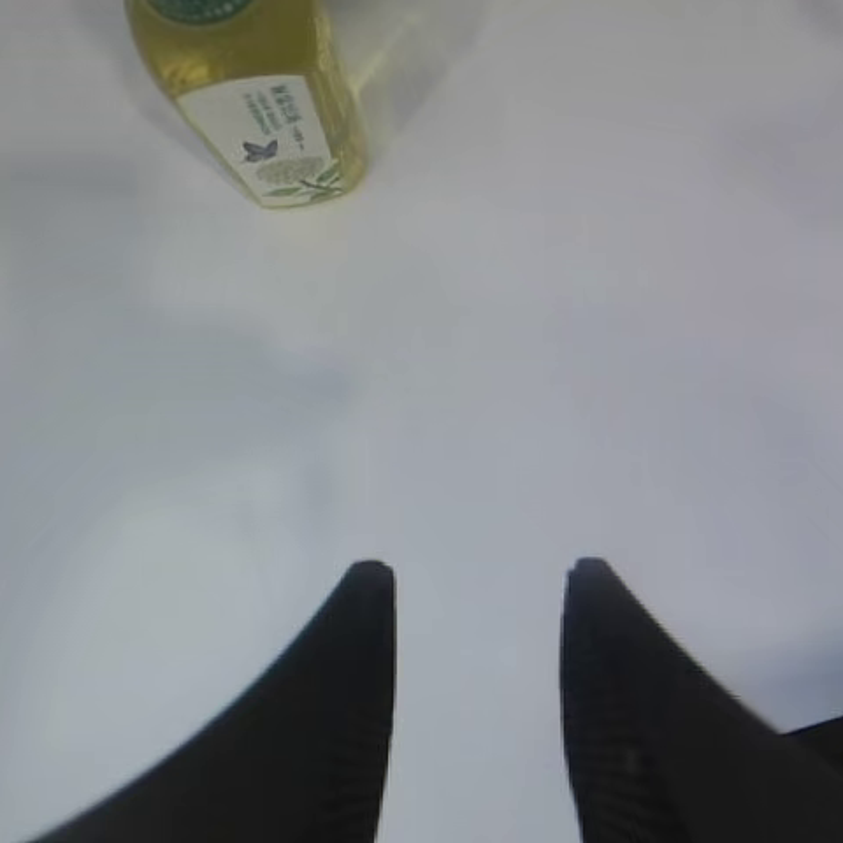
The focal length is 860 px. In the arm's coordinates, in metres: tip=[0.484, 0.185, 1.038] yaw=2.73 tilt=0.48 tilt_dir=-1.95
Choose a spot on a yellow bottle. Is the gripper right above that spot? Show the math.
Yellow bottle: pixel (259, 97)
Where the gripper would land: (480, 533)
Offset right in the picture: about -0.076 m
Offset up in the picture: about 0.154 m
Picture right, in the arm's axes = (cos(yaw), sin(yaw)) = (cos(2.73), sin(2.73)) = (-0.916, 0.400)
Picture up, in the arm's axes = (-sin(yaw), cos(yaw)) = (-0.400, -0.916)
Move = offset right * picture right + offset up * picture up = -0.076 * (-0.916, 0.400) + 0.154 * (-0.400, -0.916) = (0.008, -0.171) m
Goal = tip + move = (0.484, 0.185) + (0.008, -0.171) = (0.492, 0.014) m
Distance to move = sqrt(0.008^2 + (-0.171)^2) = 0.171 m
Lined up (within 0.02 m)? 0.171 >= 0.02, so no
